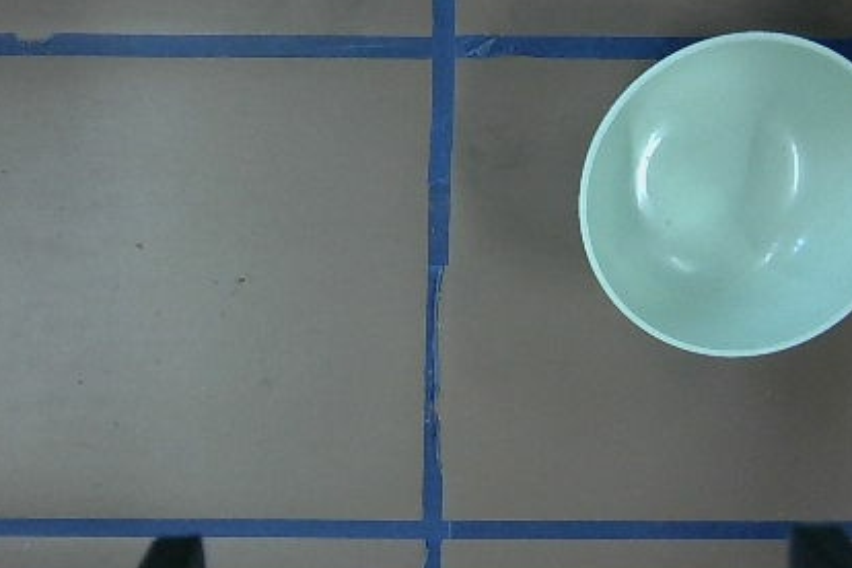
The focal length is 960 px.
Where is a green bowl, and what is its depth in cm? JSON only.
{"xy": [748, 173], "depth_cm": 44.1}
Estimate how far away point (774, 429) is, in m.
0.472
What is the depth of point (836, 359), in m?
0.465
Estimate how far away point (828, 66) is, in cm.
38.5
